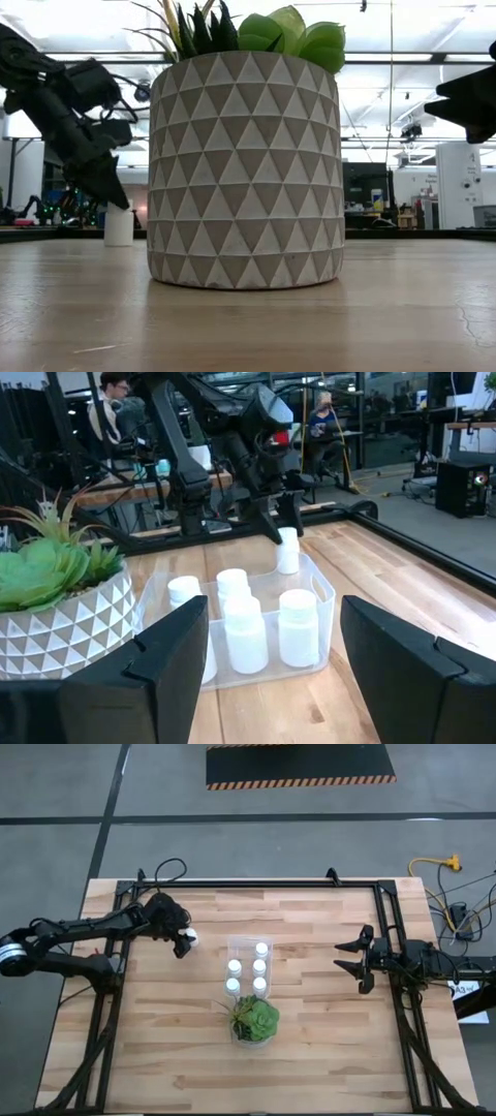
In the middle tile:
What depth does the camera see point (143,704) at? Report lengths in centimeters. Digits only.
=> 5.9
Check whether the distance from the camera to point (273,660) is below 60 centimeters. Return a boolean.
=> true
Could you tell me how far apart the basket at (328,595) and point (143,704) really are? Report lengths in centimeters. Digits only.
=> 29.5
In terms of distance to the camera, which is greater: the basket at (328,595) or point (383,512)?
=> point (383,512)
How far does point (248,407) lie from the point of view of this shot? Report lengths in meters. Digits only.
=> 0.521
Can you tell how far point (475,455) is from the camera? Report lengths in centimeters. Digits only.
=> 324.1
